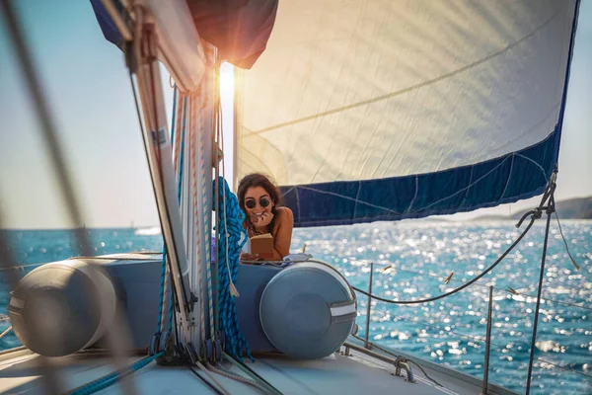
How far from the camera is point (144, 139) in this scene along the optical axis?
1.25 meters

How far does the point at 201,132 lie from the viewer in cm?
195

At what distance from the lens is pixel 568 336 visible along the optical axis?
8820mm

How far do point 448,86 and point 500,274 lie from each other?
18647 millimetres

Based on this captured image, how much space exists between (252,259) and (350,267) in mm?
18318

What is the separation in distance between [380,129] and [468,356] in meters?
4.54

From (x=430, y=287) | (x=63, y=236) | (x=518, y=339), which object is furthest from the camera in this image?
(x=430, y=287)

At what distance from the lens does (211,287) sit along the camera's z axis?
200 centimetres

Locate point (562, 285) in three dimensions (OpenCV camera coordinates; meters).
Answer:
(8.30, 2.75, 17.39)

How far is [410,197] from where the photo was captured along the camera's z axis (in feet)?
11.3

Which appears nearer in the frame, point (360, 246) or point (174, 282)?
point (174, 282)

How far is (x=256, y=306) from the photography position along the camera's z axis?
2.22 m

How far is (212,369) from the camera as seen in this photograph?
1823 millimetres

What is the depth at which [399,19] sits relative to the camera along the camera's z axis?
11.3 ft

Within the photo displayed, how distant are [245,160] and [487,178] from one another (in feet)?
5.21

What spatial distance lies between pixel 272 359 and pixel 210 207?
0.66 meters

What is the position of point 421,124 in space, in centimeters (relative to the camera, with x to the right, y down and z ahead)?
(79, -45, 351)

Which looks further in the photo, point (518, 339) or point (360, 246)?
point (360, 246)

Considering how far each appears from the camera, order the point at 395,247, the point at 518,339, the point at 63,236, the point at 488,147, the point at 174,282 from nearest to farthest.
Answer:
1. the point at 63,236
2. the point at 174,282
3. the point at 488,147
4. the point at 518,339
5. the point at 395,247

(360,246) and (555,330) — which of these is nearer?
(555,330)

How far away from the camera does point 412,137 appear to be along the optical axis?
3533 mm

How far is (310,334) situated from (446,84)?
207 cm

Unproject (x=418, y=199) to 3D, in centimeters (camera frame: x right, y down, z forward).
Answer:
(75, 2, 341)
